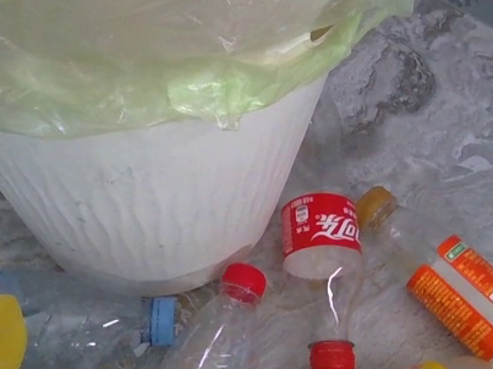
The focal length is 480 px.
How far does the red cap at pixel (332, 358) sit to either side of the jaws? Answer: The left/right displacement of the red cap at pixel (332, 358) relative to the tool tip is 48 millimeters to the right.
How far in the gripper's pointing direction does the red cap at pixel (332, 358) lie beyond the fingertips? Answer: The fingertips would draw level with the red cap at pixel (332, 358) after a forward move of 157 millimeters.
